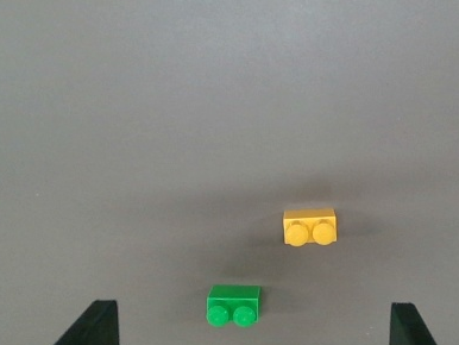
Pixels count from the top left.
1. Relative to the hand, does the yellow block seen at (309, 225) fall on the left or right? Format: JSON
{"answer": "right"}
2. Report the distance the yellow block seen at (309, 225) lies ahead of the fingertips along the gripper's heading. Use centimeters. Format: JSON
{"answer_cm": 38.8}
